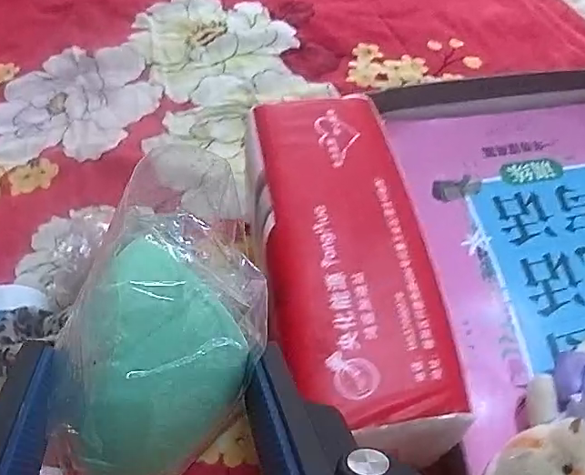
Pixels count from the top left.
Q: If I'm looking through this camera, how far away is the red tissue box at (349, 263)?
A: The camera is 23.5 centimetres from the red tissue box at (349, 263).
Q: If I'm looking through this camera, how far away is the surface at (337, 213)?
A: The camera is 25.0 centimetres from the surface at (337, 213).
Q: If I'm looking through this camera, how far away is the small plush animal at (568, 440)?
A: The camera is 22.4 centimetres from the small plush animal at (568, 440).
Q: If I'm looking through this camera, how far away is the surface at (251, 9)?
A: The camera is 50.5 centimetres from the surface at (251, 9).
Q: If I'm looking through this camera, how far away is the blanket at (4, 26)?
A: The camera is 52.1 centimetres from the blanket at (4, 26).
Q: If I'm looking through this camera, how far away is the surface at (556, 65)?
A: The camera is 44.3 centimetres from the surface at (556, 65).
